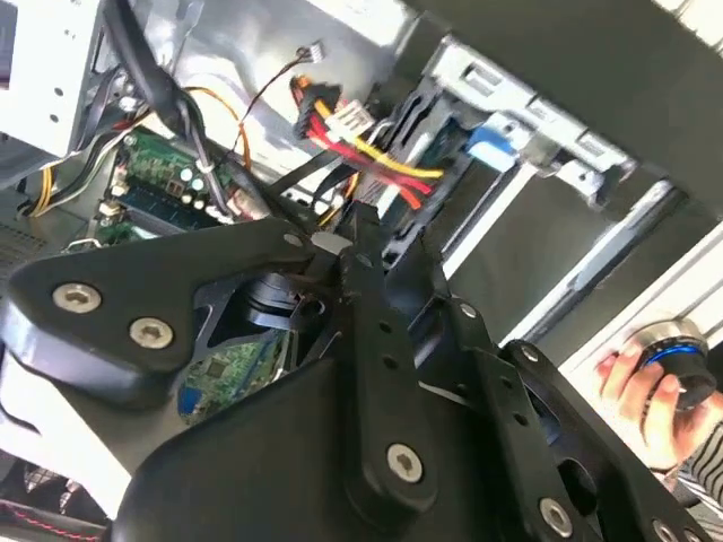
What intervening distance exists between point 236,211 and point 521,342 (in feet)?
0.672

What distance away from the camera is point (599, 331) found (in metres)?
0.187

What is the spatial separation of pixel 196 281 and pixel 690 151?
159 millimetres

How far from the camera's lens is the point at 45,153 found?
0.213m

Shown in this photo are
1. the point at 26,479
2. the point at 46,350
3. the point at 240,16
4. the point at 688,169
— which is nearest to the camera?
the point at 46,350

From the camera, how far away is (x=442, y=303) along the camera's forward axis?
12.3 cm

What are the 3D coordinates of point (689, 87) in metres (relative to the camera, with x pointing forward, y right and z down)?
(0.136, 0.102, -0.056)

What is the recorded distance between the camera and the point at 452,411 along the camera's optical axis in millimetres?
87

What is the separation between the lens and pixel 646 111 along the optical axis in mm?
140

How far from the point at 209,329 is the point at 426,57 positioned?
0.104m

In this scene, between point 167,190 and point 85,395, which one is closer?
point 85,395

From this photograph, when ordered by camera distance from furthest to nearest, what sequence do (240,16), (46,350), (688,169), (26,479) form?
(26,479) → (240,16) → (688,169) → (46,350)

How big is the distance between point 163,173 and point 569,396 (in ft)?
0.988

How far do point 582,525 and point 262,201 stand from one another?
23.9cm

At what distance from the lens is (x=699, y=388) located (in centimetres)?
38.2

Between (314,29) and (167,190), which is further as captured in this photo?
(167,190)

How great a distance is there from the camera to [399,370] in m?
0.080

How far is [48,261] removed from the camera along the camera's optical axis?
0.070 m

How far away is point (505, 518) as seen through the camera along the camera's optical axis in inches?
2.61

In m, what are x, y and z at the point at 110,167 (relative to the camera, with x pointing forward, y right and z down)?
(0.324, -0.181, -0.074)

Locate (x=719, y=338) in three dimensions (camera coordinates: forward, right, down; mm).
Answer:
(417, 339, 65)

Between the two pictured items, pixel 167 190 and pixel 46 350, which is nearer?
pixel 46 350

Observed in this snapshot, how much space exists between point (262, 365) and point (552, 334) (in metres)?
0.253
